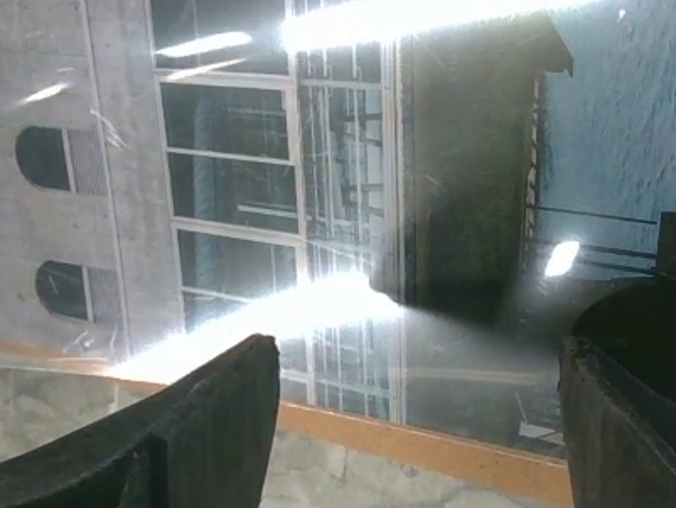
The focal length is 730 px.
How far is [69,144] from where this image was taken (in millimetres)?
200

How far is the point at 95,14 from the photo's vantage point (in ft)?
0.60

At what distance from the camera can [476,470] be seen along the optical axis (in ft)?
0.56

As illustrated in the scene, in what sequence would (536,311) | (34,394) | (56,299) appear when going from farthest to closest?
(34,394)
(56,299)
(536,311)

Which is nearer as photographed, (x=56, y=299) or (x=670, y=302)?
(x=670, y=302)

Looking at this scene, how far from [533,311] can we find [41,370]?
0.536 feet

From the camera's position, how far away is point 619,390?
10.4 cm

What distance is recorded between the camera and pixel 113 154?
0.19 meters

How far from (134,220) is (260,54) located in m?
0.06

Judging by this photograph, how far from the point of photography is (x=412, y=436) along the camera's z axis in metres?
0.18

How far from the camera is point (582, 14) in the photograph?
0.422 feet

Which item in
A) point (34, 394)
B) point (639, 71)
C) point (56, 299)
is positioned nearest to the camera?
point (639, 71)

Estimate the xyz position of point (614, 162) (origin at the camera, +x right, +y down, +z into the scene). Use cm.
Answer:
(5.3, -1.7, 13.3)

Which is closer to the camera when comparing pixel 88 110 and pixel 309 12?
pixel 309 12

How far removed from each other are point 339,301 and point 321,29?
61 mm

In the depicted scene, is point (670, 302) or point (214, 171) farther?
point (214, 171)

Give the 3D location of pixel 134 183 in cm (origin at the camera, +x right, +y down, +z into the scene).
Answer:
(-5.0, -1.8, 19.3)

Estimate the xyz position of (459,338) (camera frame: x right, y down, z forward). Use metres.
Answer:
(0.027, 0.019, 0.161)

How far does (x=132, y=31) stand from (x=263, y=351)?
0.09 m

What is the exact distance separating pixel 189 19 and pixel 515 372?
0.11 metres

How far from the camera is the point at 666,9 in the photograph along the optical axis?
0.398 ft

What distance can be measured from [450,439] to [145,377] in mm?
91

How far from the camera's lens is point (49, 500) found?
0.235 feet
